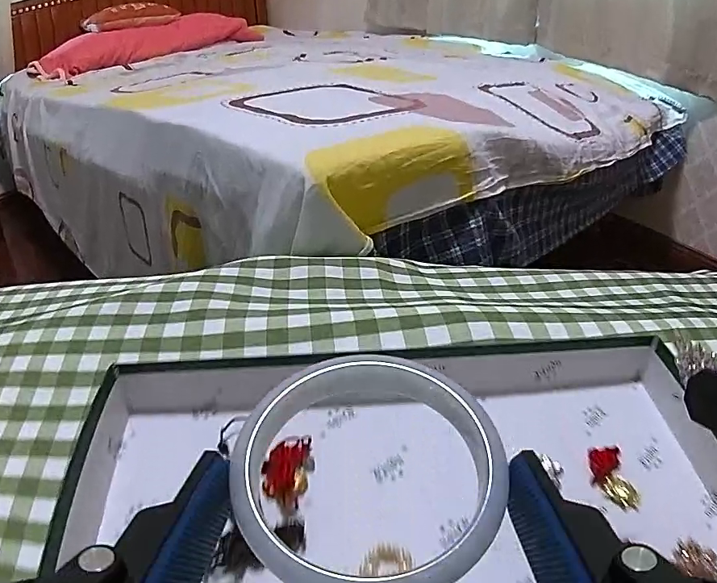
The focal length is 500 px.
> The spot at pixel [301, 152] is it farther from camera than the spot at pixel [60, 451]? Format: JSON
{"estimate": true}
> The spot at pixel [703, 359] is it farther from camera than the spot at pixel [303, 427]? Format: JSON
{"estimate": false}
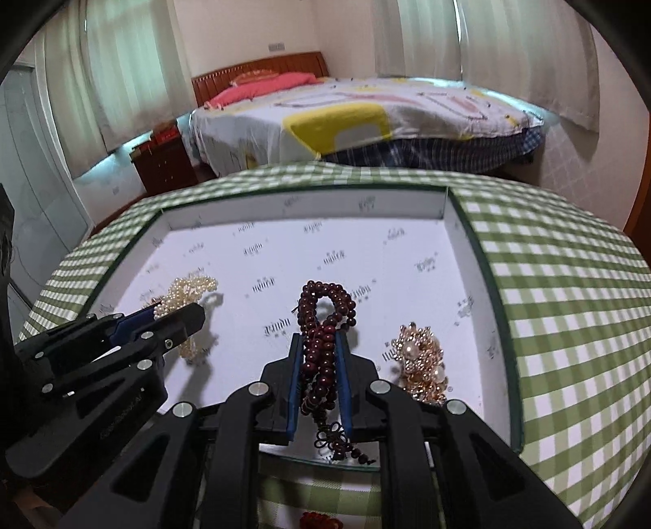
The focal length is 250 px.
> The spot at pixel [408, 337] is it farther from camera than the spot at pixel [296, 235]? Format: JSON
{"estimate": false}
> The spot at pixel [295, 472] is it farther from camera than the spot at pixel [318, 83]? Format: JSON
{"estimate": false}
